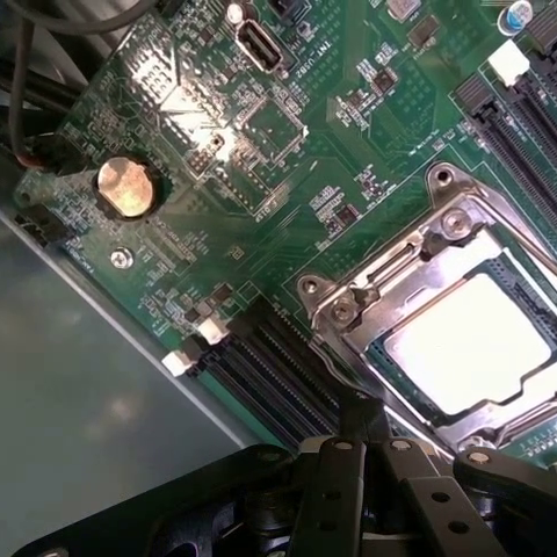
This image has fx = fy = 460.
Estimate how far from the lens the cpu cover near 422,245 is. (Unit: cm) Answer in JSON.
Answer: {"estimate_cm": 14.1}
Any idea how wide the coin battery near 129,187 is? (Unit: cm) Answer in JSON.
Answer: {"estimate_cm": 2.1}
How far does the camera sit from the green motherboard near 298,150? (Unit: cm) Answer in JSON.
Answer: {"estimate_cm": 14.1}
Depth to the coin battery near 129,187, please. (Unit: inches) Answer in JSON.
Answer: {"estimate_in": 5.9}
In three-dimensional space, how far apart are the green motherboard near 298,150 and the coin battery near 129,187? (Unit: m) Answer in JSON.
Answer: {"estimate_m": 0.057}
